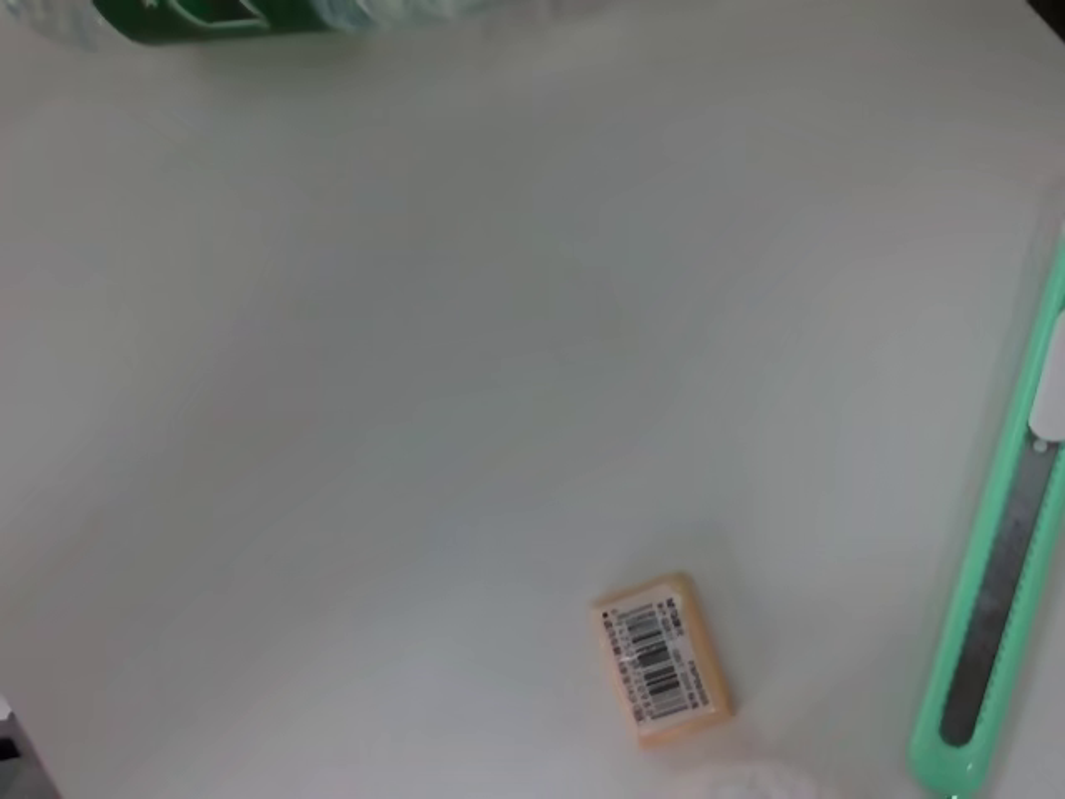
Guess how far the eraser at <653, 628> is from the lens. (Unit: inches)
8.6 inches.
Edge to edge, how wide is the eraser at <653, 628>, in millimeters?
22 millimeters.
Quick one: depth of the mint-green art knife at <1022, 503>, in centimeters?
20.7 centimeters.
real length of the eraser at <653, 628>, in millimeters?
32 millimeters.
